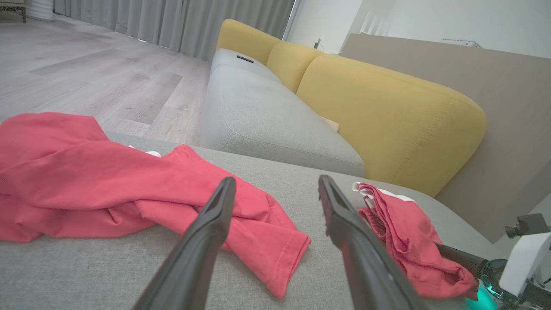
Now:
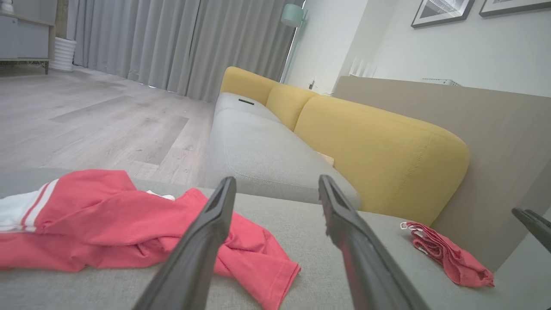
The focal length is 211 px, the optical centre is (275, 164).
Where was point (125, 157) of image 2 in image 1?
[114, 115]
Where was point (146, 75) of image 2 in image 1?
[135, 27]
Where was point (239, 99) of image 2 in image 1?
[237, 56]
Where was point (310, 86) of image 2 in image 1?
[315, 44]
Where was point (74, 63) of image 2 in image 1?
[55, 11]
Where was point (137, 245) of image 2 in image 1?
[107, 210]
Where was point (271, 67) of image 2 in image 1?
[273, 22]
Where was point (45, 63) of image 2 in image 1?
[22, 9]
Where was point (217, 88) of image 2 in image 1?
[213, 44]
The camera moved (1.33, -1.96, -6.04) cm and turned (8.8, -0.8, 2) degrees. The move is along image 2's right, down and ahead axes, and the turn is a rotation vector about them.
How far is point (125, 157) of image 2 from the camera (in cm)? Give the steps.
In image 1: (114, 115)
Lens distortion: small
With the camera's turn undone = (114, 115) rotated by (-8.8, 0.8, -2) degrees = (121, 154)
Shift in x = 121 - 125 = -4 px, too small to triangulate
Estimated depth ≈ 113.6 cm
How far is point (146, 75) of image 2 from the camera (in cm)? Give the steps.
In image 1: (135, 27)
Lens distortion: too large to triangulate
Estimated depth ≈ 312.1 cm
